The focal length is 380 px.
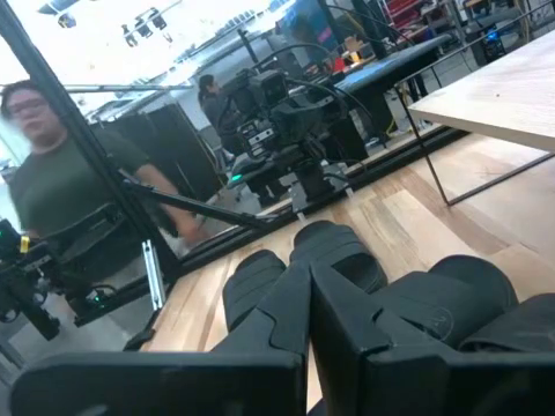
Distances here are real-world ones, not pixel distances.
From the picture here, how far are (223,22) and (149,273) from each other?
359.6 centimetres

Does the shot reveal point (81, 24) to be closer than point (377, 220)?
No

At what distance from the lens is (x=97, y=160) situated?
745 millimetres

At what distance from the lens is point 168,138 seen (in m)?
4.185

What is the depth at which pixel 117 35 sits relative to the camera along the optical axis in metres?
3.713

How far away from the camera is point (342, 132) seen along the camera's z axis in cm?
114.0

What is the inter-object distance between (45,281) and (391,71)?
1.070 meters

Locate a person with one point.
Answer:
(51,173)

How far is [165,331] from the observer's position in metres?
0.616

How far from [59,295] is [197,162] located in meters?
3.469

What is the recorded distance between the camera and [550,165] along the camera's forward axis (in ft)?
1.566

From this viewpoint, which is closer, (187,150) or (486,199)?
(486,199)

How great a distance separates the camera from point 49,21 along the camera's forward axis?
3.462 metres

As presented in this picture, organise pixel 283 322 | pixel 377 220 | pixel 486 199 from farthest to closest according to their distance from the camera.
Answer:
pixel 377 220 > pixel 486 199 > pixel 283 322

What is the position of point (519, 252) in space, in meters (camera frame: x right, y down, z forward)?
(0.237, 0.044, 0.369)

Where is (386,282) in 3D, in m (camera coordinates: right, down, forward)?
(0.125, 0.085, 0.431)

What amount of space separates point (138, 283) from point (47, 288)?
19.6cm

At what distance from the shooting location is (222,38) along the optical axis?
3800 millimetres
